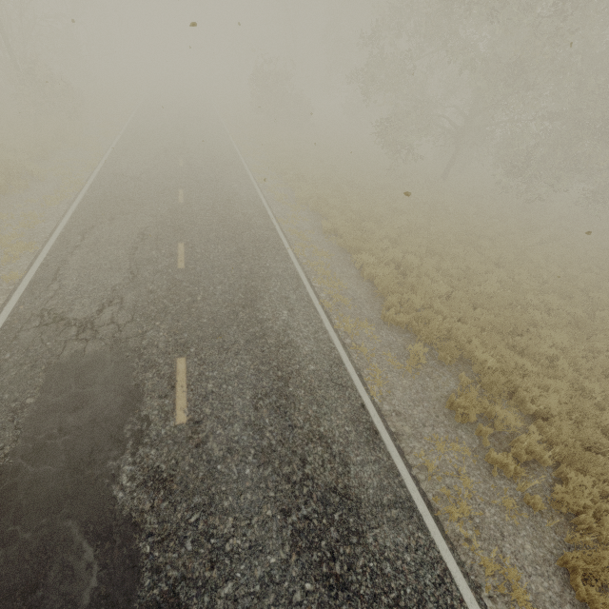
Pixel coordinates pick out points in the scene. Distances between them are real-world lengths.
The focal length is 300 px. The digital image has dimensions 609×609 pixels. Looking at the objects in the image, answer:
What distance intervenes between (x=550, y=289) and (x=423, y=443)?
9.67 metres

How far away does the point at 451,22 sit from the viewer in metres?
15.9

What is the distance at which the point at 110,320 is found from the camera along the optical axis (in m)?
6.92

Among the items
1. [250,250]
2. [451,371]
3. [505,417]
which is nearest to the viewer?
[505,417]

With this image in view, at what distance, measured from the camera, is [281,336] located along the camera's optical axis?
7.41m

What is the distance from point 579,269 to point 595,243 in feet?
19.9

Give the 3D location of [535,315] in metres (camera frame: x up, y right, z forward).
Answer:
(-0.36, 7.52, 9.92)

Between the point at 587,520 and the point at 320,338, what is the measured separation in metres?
5.76

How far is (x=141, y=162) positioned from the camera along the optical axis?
15695mm

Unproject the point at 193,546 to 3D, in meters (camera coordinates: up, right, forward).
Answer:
(-3.20, -1.46, 4.02)

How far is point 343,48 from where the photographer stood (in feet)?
104

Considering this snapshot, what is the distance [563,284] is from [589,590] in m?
10.5

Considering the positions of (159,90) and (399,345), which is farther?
(159,90)

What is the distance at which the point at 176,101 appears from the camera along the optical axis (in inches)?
1282

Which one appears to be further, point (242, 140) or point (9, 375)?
point (242, 140)

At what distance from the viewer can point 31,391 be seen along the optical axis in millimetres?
5387

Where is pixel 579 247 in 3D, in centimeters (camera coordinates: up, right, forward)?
(298, 1445, 1603)

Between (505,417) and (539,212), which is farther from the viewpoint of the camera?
(539,212)

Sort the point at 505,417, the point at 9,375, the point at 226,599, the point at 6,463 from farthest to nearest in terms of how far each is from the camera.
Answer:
the point at 505,417, the point at 9,375, the point at 6,463, the point at 226,599

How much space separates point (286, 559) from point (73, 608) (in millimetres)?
2460

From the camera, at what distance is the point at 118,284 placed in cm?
794

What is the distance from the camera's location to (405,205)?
54.1 ft

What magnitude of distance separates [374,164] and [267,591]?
2536 cm
